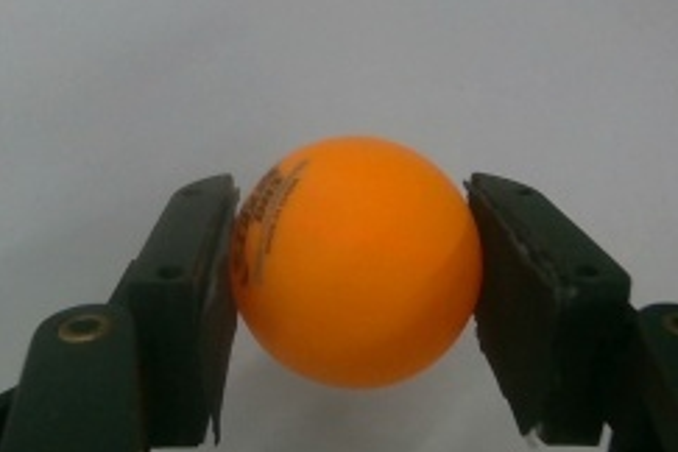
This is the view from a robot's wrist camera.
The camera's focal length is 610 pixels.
Query: I'm curious how wide the orange ball at x=355, y=249 is.
a. 3.3 cm
b. 1.5 cm
c. 7.3 cm
Result: a
